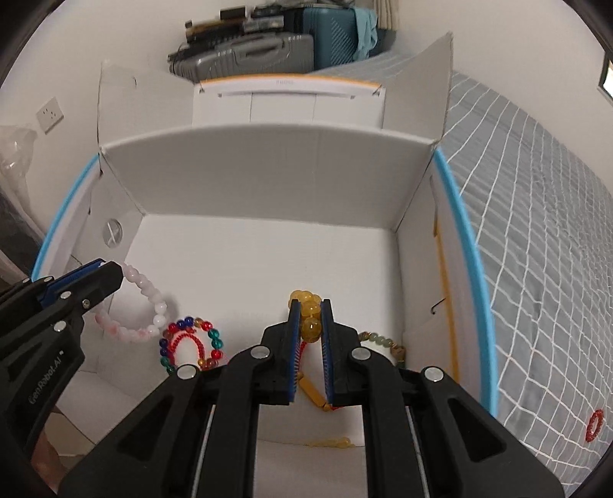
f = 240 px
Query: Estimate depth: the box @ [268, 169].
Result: 196 mm
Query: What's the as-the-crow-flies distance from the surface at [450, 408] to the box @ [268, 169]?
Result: 204 mm
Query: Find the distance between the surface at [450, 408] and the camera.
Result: 48 mm
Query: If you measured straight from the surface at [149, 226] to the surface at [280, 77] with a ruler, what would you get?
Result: 316 mm
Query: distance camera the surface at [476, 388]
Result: 81 mm
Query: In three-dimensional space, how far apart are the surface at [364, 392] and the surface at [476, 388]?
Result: 72 mm
